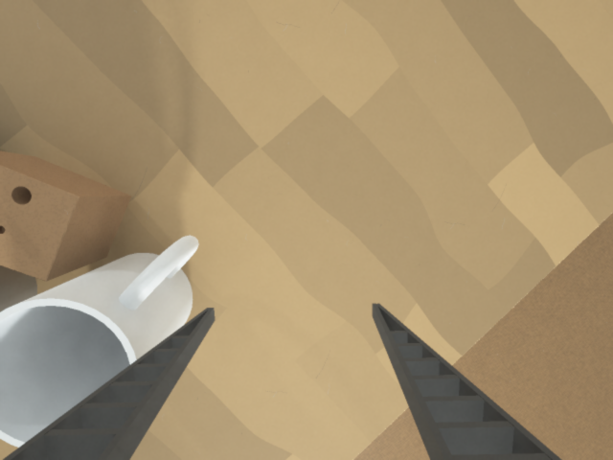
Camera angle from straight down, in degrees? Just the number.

9

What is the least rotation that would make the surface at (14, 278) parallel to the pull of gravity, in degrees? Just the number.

8

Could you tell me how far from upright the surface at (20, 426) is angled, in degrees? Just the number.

0

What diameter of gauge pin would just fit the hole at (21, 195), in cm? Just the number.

0.9

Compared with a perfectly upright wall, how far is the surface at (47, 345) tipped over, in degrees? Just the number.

0

